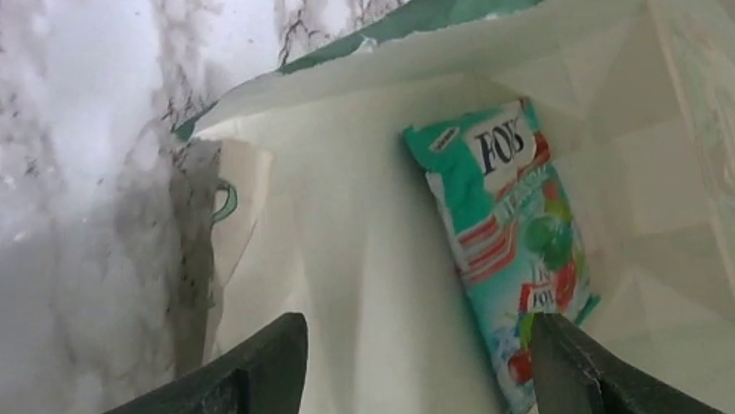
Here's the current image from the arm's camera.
Q: Which side of the paper bag near (666, 189) do I nudge, left or right, so it ends up closer to the middle of the image? Return JSON.
A: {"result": "right"}
Q: If the green packet near (506, 255) were slid sideways to the farther side edge of the photo, which edge would it reach, left or right? Return JSON.
A: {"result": "left"}
